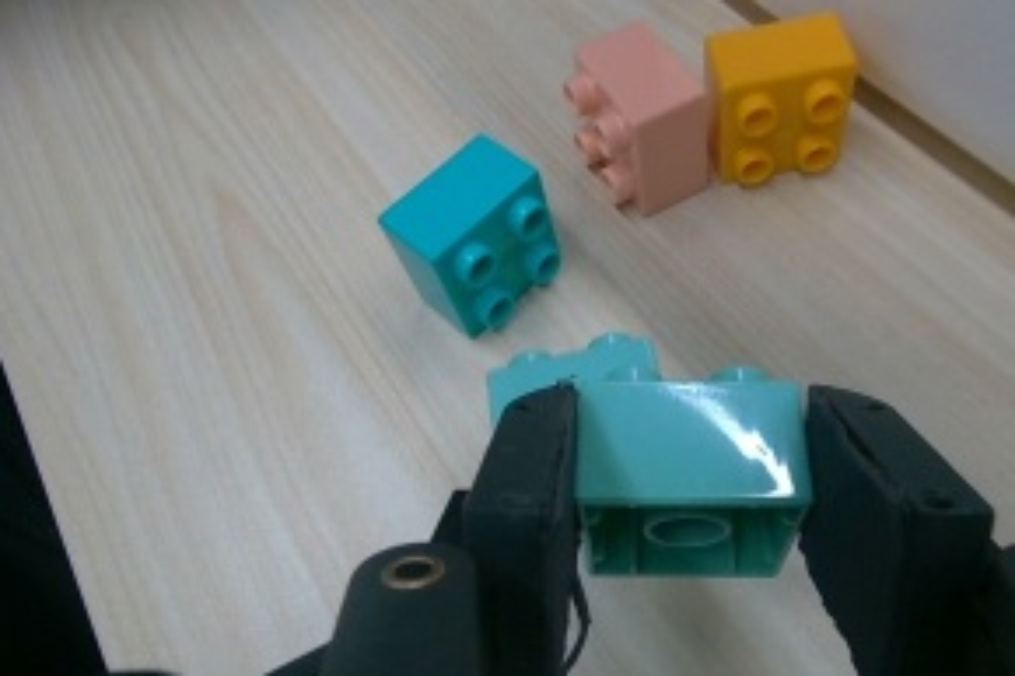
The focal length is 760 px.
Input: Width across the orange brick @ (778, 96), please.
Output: 3.1 cm
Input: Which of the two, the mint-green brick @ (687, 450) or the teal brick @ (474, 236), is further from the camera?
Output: the teal brick
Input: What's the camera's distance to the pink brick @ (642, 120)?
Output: 16.8 cm
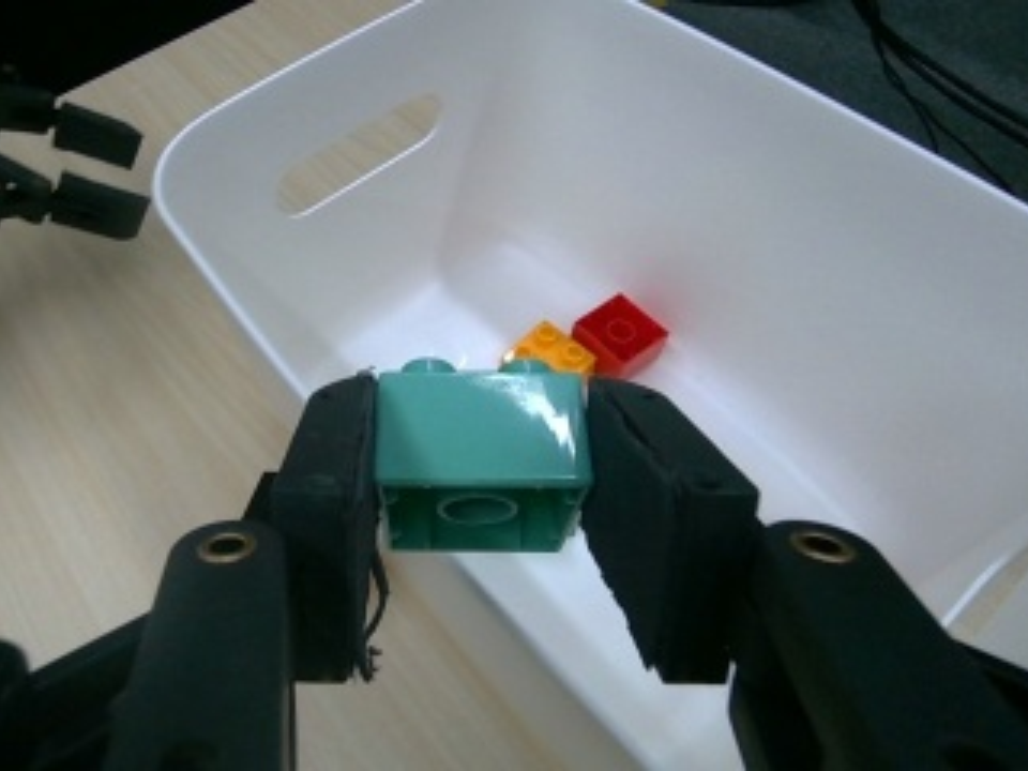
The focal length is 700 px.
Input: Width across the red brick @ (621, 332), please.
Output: 3.4 cm
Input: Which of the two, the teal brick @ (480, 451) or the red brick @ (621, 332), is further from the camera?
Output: the red brick
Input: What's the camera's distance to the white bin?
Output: 23.8 cm
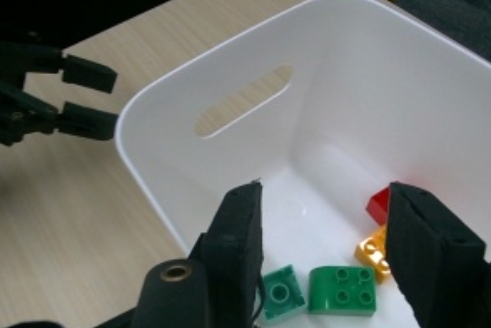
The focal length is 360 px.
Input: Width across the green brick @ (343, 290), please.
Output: 4.6 cm
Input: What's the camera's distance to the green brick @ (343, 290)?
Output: 25.6 cm
